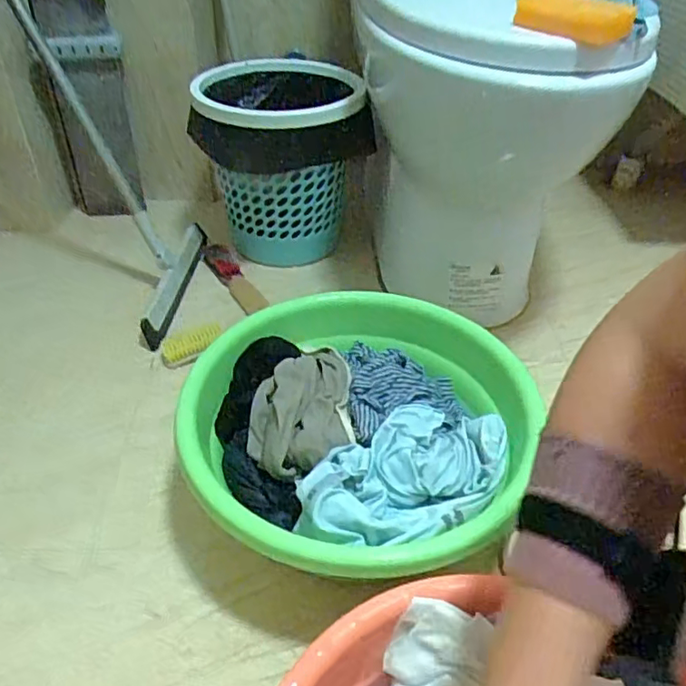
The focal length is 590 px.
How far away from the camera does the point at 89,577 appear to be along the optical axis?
58.2 cm

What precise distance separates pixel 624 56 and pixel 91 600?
738 millimetres

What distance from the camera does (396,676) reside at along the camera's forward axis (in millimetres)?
439

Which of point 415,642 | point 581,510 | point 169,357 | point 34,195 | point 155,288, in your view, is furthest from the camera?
point 34,195

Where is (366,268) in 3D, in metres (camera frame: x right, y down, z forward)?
(0.040, -0.130, 1.020)

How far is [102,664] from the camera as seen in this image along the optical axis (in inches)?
20.51

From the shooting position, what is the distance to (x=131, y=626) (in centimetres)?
54.8

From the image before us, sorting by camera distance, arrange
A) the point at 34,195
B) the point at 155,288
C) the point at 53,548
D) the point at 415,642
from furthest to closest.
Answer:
the point at 34,195
the point at 155,288
the point at 53,548
the point at 415,642

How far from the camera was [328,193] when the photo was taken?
92.5cm

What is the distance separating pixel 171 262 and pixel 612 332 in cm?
72.0

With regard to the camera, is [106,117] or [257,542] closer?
[257,542]

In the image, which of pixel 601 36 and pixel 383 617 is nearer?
pixel 383 617

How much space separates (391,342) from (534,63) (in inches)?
13.47

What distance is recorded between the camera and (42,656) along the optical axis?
1.720 feet

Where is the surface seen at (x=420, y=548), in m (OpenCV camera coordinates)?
(0.063, 0.166, 0.475)

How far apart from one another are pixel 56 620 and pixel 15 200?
752mm

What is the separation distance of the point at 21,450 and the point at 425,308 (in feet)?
1.662

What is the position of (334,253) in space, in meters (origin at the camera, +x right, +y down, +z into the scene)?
(-0.015, -0.152, 0.999)

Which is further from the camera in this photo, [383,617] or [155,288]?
[155,288]

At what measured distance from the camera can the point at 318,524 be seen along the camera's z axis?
0.528m

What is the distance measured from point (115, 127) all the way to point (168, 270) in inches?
12.14

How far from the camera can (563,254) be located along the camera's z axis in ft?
3.206

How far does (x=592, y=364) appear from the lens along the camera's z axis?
1.130ft
